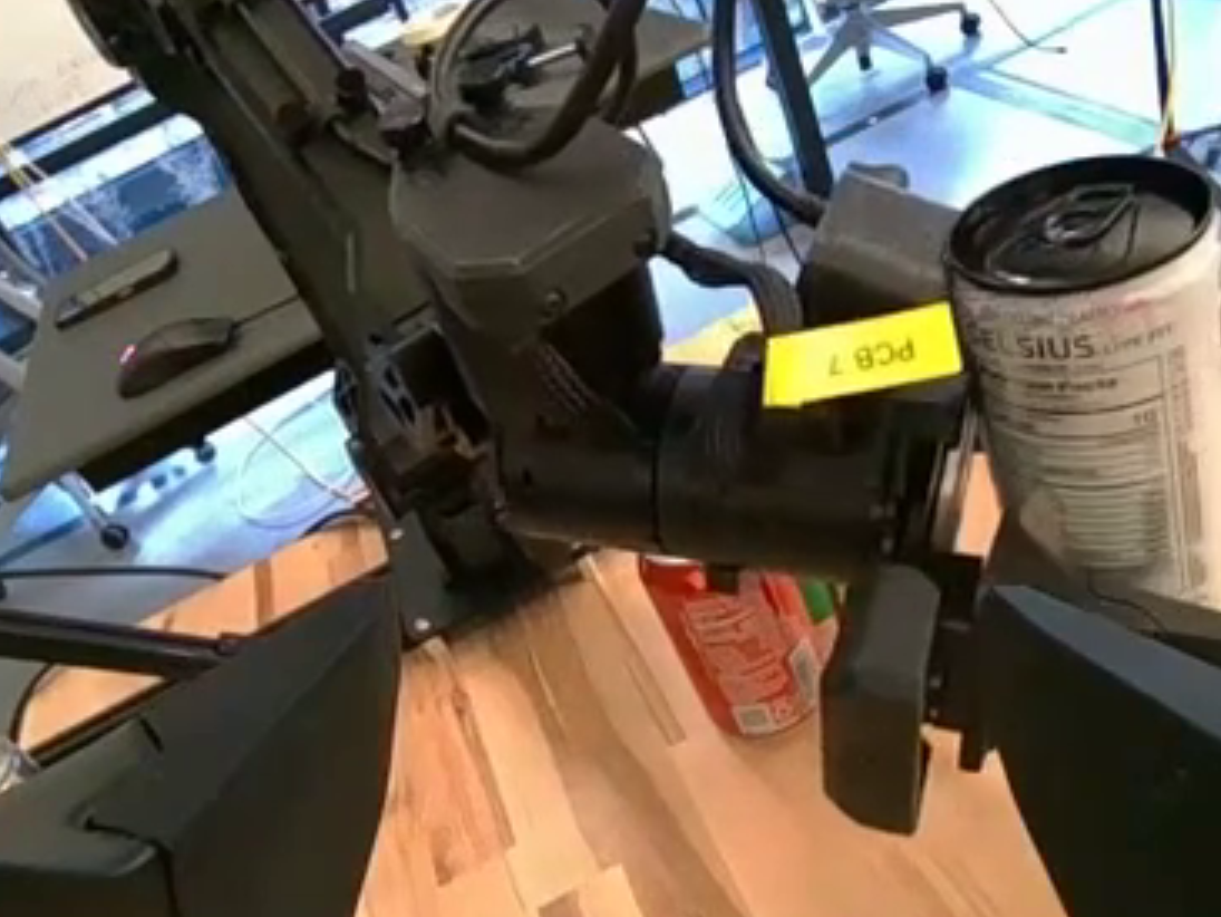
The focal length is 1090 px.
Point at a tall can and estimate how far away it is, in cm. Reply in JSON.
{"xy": [1085, 249], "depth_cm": 21.2}
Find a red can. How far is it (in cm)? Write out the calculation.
Pixel: (744, 634)
Opposite edges: (681, 658), (801, 599)
Size in the image = √((801 − 681)² + (658 − 599)²) = 134 px
Actual size ≈ 6.2 cm
Distance from the camera = focal length × actual size ÷ size in the image = 1090 × 6.2 ÷ 134 = 50.4 cm
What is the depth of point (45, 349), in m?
1.239
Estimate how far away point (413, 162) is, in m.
0.275
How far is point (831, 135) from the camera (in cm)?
310.8
